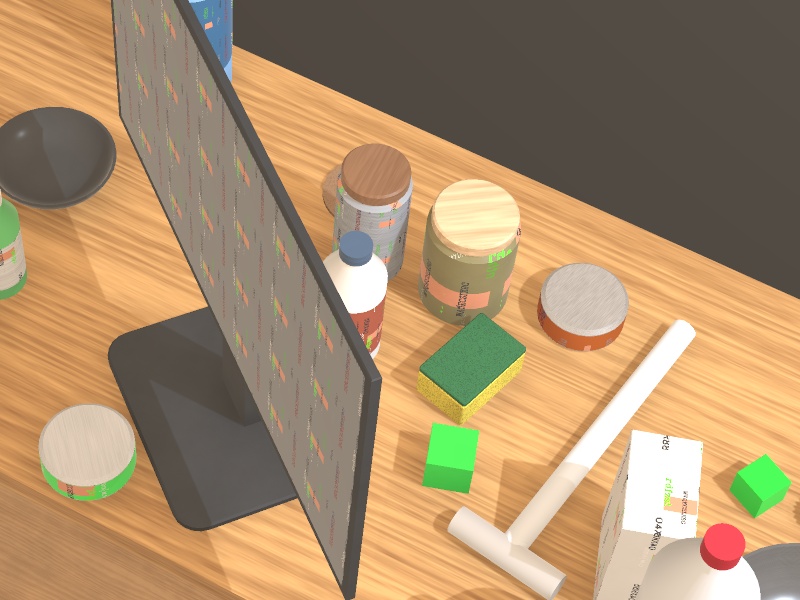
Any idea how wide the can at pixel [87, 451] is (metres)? 0.08 metres.
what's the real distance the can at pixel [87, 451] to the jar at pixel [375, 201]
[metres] 0.34 metres.
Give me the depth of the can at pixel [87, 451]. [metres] 1.69 metres.
